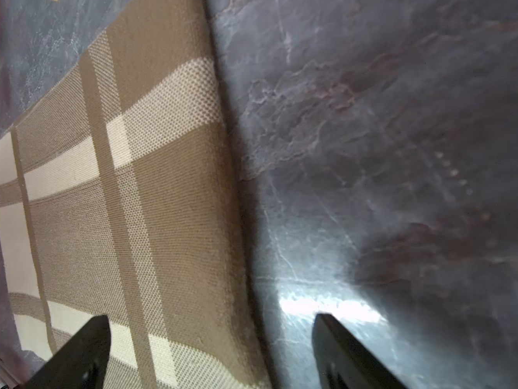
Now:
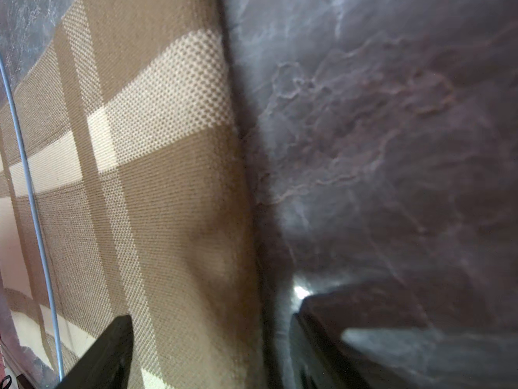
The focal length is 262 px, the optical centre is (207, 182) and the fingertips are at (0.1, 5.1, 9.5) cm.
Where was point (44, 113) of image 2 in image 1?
[64, 123]
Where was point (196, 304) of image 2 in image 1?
[196, 260]
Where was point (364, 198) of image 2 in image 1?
[309, 167]
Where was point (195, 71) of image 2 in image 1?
[195, 85]
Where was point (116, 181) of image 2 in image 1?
[130, 173]
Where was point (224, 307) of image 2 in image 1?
[217, 252]
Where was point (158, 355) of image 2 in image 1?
[164, 317]
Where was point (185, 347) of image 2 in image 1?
[187, 303]
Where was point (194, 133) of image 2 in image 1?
[195, 128]
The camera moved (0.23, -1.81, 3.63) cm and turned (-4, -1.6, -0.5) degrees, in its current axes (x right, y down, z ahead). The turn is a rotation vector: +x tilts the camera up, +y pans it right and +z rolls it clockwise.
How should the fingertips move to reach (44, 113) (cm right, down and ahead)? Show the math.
In image 1: (64, 123)
Lens distortion: small
With the camera's turn undone = (64, 123) rotated by (4, 1.6, 0.5) degrees = (71, 103)
Parallax in x = 71 − 44 = 27 px
Pixels from centre = 71 − 207 = -136 px
Depth = (focal length × move right − pixels from centre × move ahead) ÷ parallax = (262 × 0.23 − (-136) × 3.63) ÷ 27 = (60.26 − (-493.68)) ÷ 27 = 553.94 ÷ 27 = 20.5 cm
Right of the camera ≈ -12.8 cm
Down from the camera ≈ -5.1 cm
From the fingertips = (right, down, depth) − fingertips = (-12.8, -5.1, 20.5) − (0.1, 5.1, 9.5) = (-12.9, -10.2, 11.0) cm
Would the fingertips close on that exact spot? no
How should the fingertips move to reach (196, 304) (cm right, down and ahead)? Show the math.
In image 1: (196, 260)
Lens distortion: small
With the camera's turn undone = (196, 260) rotated by (4, 1.6, 0.5) degrees = (203, 240)
Parallax in y = 240 − 304 = -64 px
Pixels from centre = 240 − 182 = 58 px
Depth = (focal length × move down − pixels from centre × move ahead) ÷ parallax = (262 × (-1.81) − 58 × 3.63) ÷ (-64) = (-474.22 − 210.54) ÷ (-64) = -684.76 ÷ (-64) = 10.7 cm
Right of the camera ≈ -0.5 cm
Down from the camera ≈ 4.6 cm
From the fingertips = (right, down, depth) − fingertips = (-0.5, 4.6, 10.7) − (0.1, 5.1, 9.5) = (-0.6, -0.5, 1.2) cm
Would the fingertips close on that exact spot? maybe
